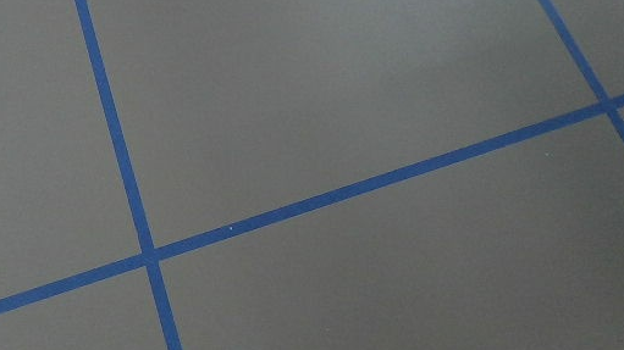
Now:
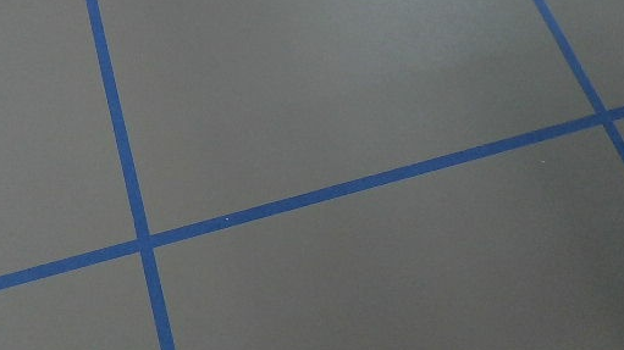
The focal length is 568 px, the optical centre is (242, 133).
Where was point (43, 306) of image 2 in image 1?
[52, 325]
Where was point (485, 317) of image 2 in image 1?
[494, 315]
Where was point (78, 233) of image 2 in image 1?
[83, 250]
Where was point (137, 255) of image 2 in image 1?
[143, 269]
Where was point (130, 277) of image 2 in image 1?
[137, 292]
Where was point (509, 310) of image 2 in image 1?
[518, 306]
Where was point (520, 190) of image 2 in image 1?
[525, 185]
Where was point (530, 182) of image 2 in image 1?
[535, 175]
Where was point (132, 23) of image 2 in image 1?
[126, 33]
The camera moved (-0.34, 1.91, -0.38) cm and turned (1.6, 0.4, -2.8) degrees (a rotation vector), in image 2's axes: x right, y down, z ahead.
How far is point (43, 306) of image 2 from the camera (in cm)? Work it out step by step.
Match in image 1: (52, 325)
Lens distortion: small
With the camera's turn undone = (52, 325) rotated by (-1.6, -0.4, 2.8) degrees = (36, 334)
Parallax in y = 334 - 306 = 28 px
Pixels from centre = 334 - 133 = 201 px
Depth = (focal length · move down - pixels from centre · move ahead) / parallax = (568 · 1.91 - 201 · (-0.38)) / 28 = (1084.88 - (-76.38)) / 28 = 1161.26 / 28 = 41.5 cm
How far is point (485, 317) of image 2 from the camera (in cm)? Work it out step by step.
Match in image 1: (494, 315)
Lens distortion: small
With the camera's turn undone = (494, 315) rotated by (-1.6, -0.4, 2.8) degrees = (482, 344)
Parallax in y = 344 - 317 = 27 px
Pixels from centre = 344 - 133 = 211 px
Depth = (focal length · move down - pixels from centre · move ahead) / parallax = (568 · 1.91 - 211 · (-0.38)) / 27 = (1084.88 - (-80.18)) / 27 = 1165.06 / 27 = 43.2 cm
